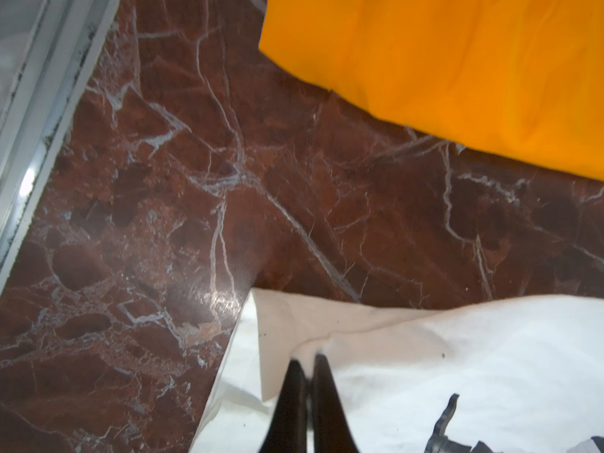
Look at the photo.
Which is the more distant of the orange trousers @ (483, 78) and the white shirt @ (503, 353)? the white shirt
